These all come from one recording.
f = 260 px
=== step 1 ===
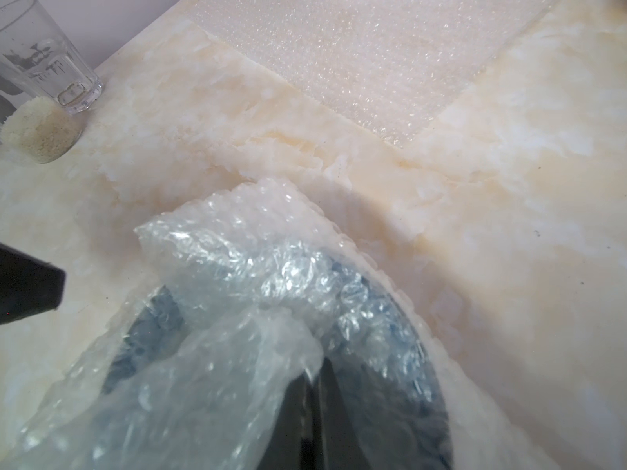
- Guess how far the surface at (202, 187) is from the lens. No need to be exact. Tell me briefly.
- 23 cm, roughly.
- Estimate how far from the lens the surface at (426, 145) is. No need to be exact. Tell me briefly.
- It's about 19 cm away.
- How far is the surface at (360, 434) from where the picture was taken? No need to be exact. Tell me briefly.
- Estimated at 9 cm.
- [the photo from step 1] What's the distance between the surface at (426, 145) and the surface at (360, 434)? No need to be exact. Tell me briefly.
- Around 17 cm, point to point.
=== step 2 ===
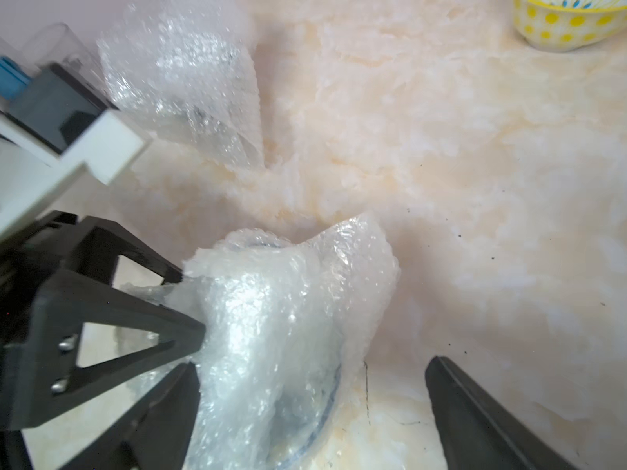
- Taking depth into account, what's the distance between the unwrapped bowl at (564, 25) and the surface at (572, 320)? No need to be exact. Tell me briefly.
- Looks like 21 cm.
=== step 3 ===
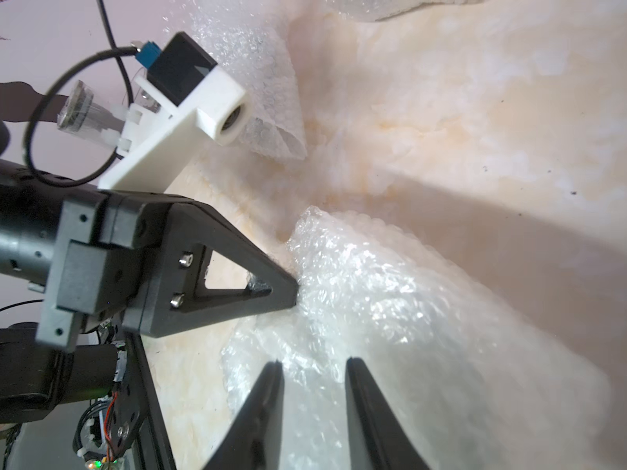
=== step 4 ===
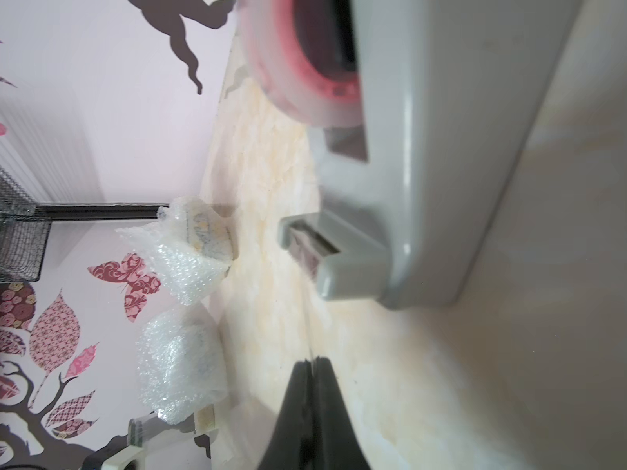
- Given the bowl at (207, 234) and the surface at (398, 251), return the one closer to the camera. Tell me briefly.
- That's the surface at (398, 251).
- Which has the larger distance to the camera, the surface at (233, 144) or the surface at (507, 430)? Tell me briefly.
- The surface at (233, 144) sits farther back.
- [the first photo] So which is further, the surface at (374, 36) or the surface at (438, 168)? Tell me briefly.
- The surface at (374, 36).
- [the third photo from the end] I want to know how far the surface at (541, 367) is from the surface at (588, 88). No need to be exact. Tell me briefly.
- Just about 22 cm.
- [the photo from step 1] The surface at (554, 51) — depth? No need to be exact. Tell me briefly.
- It's roughly 20 cm from the lens.
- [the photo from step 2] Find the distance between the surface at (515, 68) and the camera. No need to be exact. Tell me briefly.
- The surface at (515, 68) sits about 25 cm away.
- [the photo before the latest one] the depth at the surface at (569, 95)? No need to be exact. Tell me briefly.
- The depth is 15 cm.
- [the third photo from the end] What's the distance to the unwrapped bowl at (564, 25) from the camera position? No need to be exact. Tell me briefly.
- The camera is 21 cm from the unwrapped bowl at (564, 25).
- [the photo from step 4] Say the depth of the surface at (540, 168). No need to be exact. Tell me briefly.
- The depth is 6 cm.
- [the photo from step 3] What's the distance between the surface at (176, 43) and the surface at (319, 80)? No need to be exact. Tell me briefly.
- They're about 19 cm apart.
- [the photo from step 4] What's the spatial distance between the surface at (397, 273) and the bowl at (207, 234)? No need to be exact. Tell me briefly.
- I get 31 cm.
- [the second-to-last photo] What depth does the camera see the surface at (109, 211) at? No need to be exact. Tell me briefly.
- I'd say 11 cm.
